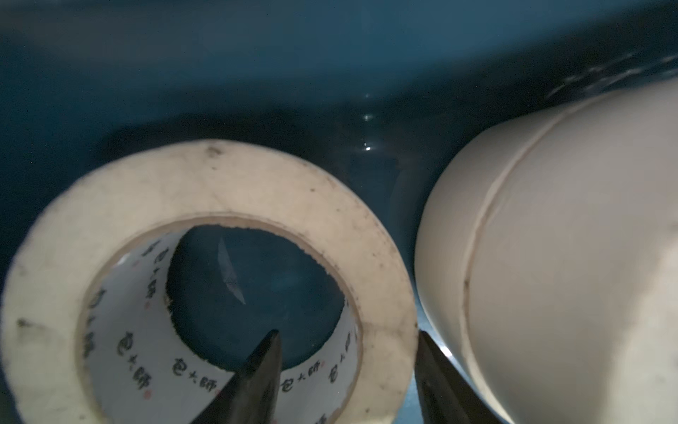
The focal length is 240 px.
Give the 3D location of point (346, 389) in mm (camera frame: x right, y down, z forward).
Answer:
(0, 54, 76)

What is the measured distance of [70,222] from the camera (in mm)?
62

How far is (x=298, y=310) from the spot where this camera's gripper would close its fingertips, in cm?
2.7

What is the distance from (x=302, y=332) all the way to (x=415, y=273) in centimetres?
5.9

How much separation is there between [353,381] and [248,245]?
0.064 metres

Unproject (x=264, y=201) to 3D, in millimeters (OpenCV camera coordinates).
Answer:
(-22, -2, 64)

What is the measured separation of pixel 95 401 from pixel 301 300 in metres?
0.067

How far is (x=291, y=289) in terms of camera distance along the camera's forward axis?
0.108 metres

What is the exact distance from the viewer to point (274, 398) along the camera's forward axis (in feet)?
0.295

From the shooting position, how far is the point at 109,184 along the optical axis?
6.1cm

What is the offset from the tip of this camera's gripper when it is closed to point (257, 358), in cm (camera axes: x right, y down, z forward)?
(-3.0, -0.3, -1.5)

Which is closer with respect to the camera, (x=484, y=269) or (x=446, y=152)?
(x=484, y=269)

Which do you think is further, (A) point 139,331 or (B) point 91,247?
(A) point 139,331

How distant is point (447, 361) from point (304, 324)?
6.5cm

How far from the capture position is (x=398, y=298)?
0.228 ft

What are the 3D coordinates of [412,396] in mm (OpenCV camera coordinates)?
(35, 91, 122)

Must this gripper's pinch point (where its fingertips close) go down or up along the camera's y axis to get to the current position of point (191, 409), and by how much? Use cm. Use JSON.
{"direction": "down", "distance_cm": 2.0}

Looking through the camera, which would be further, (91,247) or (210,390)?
(210,390)

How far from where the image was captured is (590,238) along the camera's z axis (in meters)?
0.044

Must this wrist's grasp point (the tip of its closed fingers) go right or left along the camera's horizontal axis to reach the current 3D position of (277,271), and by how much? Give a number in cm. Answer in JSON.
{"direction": "left", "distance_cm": 3.0}

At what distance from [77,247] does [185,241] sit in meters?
0.037

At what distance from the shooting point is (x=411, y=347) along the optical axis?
0.073 meters

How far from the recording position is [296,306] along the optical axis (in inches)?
4.32

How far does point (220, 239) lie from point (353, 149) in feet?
0.220

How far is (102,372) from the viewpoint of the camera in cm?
7.1
